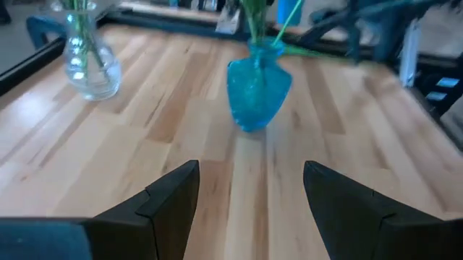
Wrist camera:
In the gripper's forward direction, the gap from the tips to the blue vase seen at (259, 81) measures 205 mm.
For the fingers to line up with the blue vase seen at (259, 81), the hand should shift 22 mm right.
